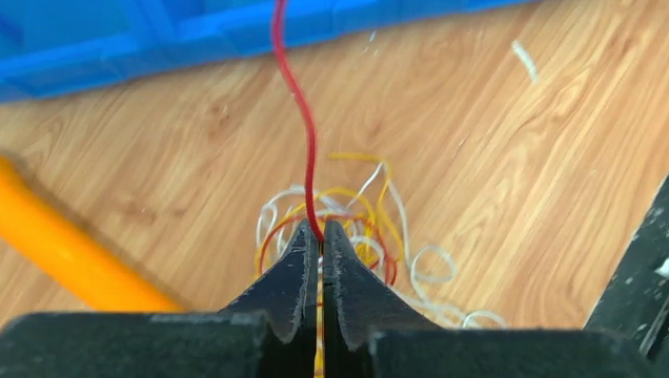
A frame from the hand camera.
The depth of point 426,355 is 1.3 in.
In this image, the depth of point 2,286 is roughly 12.6 in.
Point 195,246 is at a depth of 12.2 in.
Measured point to point, point 195,246 and point 590,62 are 11.6 in apart.
The camera is separated from point 590,62 by 12.0 in.
The z-distance from the camera to point 659,43 is 11.9 in.
